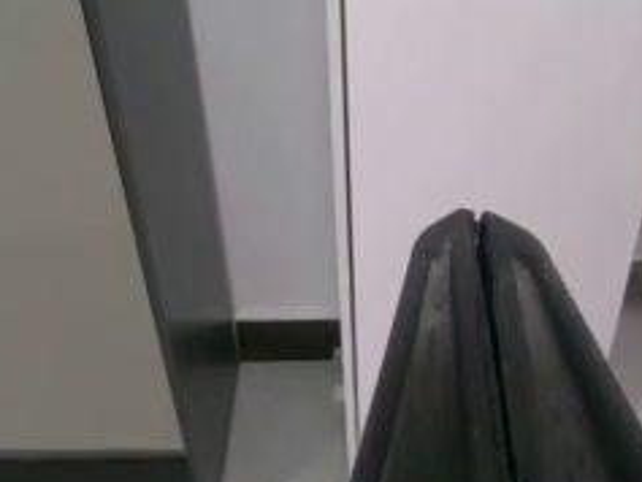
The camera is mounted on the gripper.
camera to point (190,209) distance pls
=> 102.3 cm
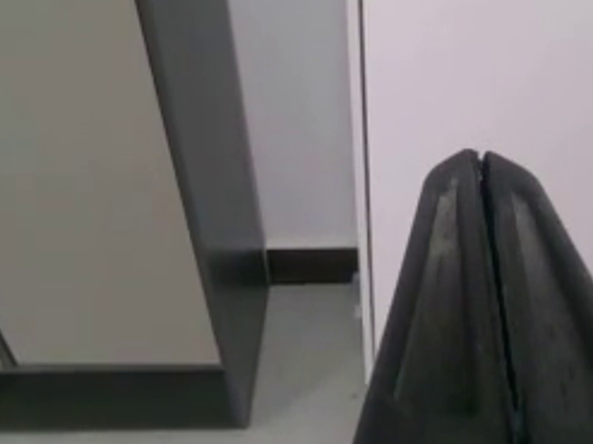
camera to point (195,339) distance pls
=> 102.4 cm
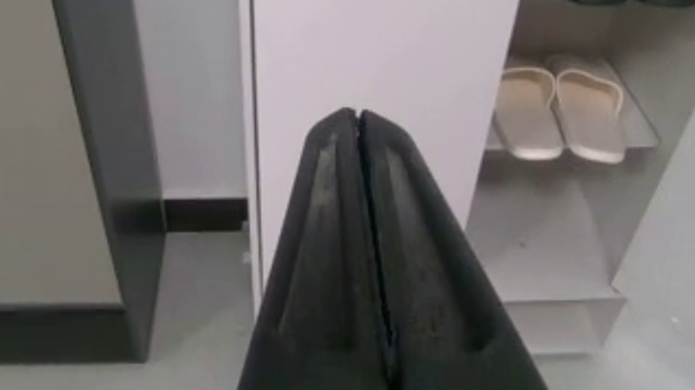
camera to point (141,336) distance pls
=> 109.6 cm
